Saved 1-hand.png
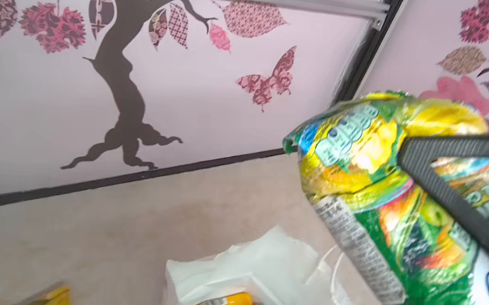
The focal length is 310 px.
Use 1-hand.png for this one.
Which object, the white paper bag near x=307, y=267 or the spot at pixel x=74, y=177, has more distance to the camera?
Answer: The spot at pixel x=74, y=177
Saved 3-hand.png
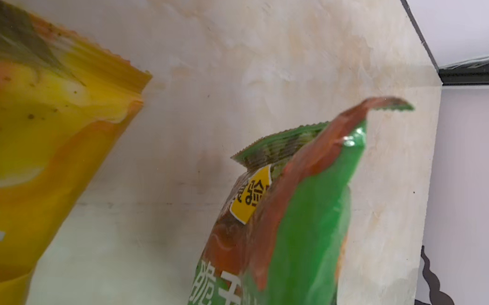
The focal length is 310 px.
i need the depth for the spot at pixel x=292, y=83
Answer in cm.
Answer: 23.5 cm
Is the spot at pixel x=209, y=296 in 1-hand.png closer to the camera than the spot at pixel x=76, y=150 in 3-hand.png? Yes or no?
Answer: No
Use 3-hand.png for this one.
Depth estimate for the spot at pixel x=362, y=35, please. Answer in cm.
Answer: 31.8 cm
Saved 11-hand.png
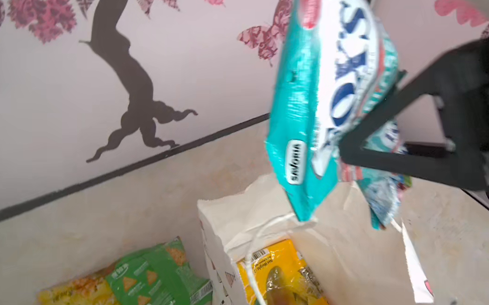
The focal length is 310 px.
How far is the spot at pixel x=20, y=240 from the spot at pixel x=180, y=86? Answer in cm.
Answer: 40.2 cm
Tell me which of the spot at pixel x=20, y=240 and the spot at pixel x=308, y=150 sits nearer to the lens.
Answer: The spot at pixel x=308, y=150
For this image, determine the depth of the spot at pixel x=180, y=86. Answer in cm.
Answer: 72.5 cm
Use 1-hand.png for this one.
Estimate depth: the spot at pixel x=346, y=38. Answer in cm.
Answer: 83.0 cm
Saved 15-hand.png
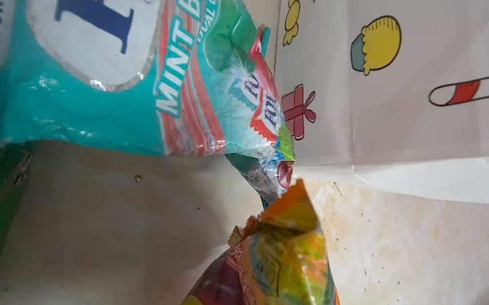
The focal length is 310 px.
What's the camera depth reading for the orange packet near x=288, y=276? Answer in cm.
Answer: 7.5 cm
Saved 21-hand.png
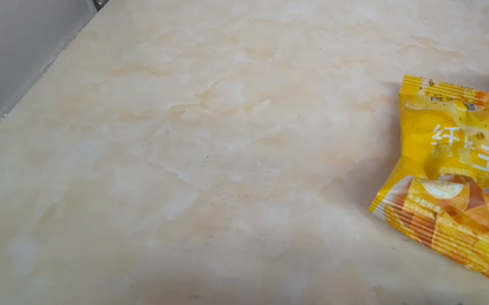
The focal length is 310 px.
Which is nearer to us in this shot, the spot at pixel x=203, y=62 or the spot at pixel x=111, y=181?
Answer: The spot at pixel x=111, y=181
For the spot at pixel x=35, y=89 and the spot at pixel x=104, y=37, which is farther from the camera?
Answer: The spot at pixel x=104, y=37
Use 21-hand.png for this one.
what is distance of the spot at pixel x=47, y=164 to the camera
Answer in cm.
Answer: 22.4 cm
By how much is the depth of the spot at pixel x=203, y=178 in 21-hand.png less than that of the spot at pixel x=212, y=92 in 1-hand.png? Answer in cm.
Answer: 54.6 cm
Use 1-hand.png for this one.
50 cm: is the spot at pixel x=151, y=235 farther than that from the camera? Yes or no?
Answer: Yes
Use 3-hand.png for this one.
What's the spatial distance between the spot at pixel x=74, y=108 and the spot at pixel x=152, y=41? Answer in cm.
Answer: 6.1 cm
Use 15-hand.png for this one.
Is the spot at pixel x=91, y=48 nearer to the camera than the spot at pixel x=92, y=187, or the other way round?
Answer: The spot at pixel x=91, y=48
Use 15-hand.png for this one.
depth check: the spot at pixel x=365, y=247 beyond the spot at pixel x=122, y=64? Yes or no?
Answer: Yes
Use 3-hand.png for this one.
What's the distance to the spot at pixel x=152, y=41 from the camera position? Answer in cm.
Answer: 15.1 cm
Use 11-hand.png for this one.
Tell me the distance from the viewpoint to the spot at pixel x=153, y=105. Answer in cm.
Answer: 71.3 cm
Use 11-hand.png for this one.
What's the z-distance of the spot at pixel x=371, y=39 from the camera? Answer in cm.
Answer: 15.4 cm
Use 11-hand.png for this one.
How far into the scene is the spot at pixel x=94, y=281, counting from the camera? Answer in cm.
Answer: 50.6 cm
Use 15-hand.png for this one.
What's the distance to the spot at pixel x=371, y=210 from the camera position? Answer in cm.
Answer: 28.3 cm
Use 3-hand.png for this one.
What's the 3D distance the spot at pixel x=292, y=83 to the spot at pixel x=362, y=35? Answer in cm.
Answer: 13.7 cm
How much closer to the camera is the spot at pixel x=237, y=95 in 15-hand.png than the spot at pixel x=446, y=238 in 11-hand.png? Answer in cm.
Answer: 46.3 cm
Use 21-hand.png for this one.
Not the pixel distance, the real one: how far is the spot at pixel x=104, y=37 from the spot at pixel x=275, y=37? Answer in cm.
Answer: 16.7 cm
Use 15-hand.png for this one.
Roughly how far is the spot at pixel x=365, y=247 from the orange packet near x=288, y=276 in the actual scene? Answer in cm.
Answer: 22.9 cm
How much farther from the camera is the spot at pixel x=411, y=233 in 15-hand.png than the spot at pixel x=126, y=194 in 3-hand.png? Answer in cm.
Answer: 17.3 cm
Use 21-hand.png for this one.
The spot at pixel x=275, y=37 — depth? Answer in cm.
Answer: 30.7 cm
